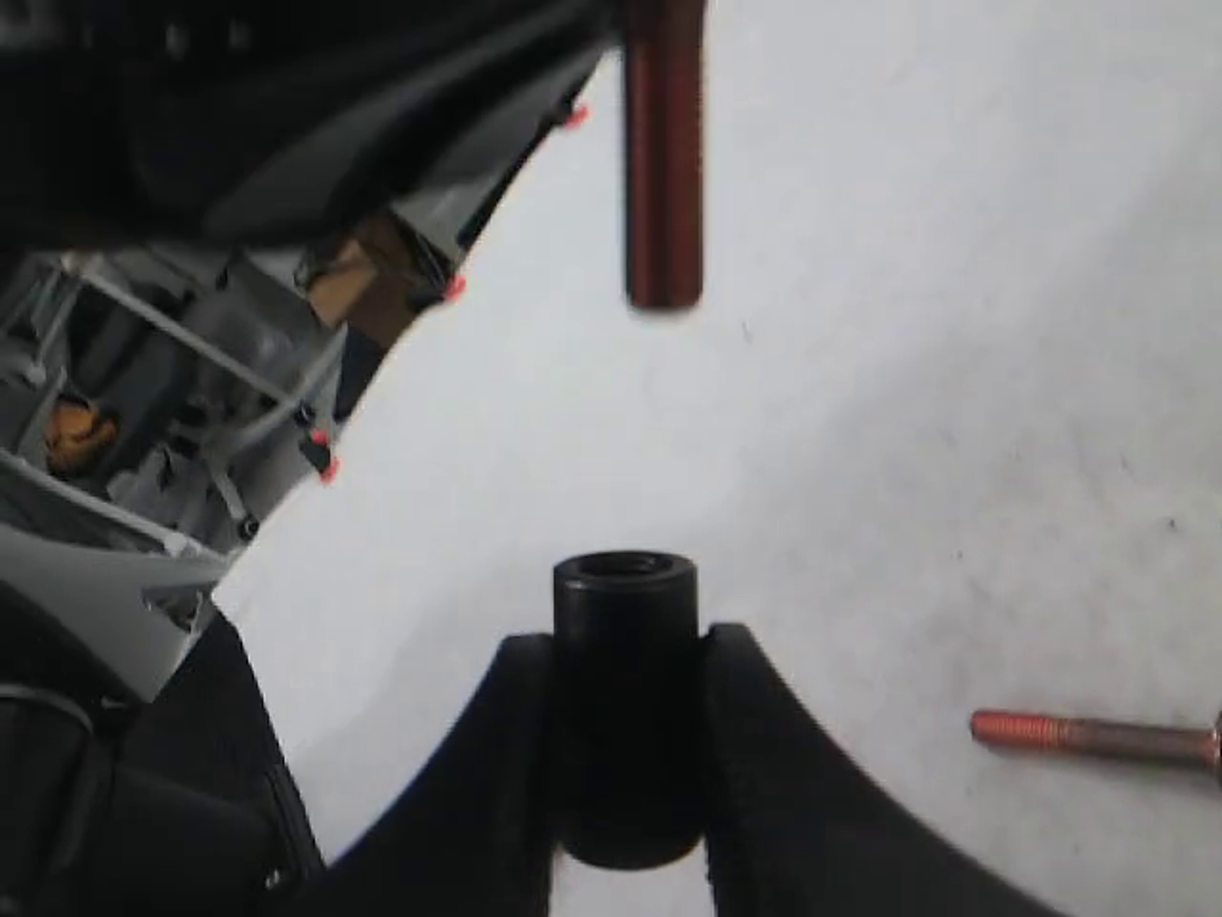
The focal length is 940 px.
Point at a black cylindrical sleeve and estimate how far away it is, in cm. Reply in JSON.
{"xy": [629, 709], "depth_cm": 10.6}
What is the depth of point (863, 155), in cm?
44.6
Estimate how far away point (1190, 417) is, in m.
0.27
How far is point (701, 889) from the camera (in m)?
0.29
